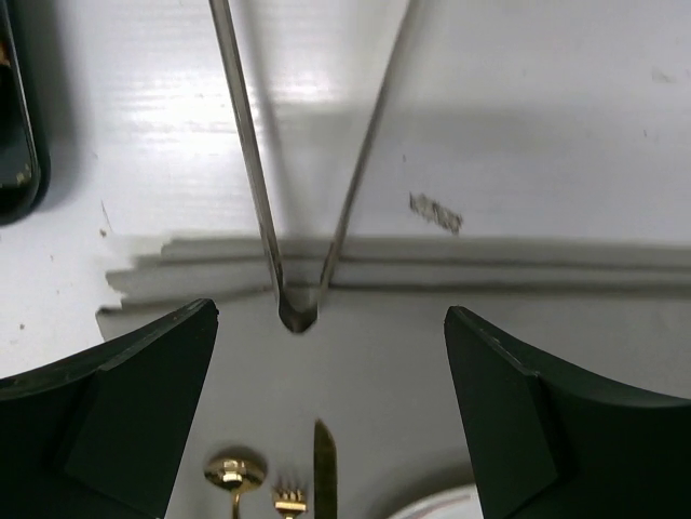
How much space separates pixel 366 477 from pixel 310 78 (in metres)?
0.247

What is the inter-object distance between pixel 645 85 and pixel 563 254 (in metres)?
0.083

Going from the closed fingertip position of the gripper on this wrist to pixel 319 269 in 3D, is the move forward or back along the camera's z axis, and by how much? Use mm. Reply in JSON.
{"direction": "forward", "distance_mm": 73}

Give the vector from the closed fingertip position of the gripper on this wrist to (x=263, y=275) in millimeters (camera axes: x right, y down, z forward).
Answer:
(-37, -11, 73)

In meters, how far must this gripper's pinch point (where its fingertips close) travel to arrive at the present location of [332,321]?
0.085

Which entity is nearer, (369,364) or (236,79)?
(236,79)

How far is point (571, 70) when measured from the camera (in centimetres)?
18.6

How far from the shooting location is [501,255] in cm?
21.9

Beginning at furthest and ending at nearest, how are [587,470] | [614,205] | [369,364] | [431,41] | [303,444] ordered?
[303,444]
[369,364]
[614,205]
[431,41]
[587,470]

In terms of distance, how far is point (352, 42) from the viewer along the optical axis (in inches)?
7.31

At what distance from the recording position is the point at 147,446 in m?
0.102

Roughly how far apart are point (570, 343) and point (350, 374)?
123 mm

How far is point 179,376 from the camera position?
12.1 cm

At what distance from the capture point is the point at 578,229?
0.214 metres

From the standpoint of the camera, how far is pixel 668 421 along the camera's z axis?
0.152 feet

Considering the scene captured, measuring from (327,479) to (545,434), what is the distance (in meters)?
0.246

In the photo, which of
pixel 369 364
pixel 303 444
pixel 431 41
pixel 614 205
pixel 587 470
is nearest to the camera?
pixel 587 470

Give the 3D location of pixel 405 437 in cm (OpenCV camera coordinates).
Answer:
(3.8, 11.0, 26.7)

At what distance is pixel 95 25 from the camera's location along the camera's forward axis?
18.8cm

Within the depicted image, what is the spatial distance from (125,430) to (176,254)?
14.7cm

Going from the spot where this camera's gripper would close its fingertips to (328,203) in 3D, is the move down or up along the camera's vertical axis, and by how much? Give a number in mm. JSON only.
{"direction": "up", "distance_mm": 47}

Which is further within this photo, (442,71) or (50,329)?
(50,329)

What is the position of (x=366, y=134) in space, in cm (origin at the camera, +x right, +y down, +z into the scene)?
(1.0, -6.1, 20.1)

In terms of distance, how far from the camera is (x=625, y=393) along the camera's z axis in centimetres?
7.3

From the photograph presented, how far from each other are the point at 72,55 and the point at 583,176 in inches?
9.72

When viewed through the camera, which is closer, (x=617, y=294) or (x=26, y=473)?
(x=26, y=473)

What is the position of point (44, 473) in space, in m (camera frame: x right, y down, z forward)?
(-0.049, 0.034, 0.068)
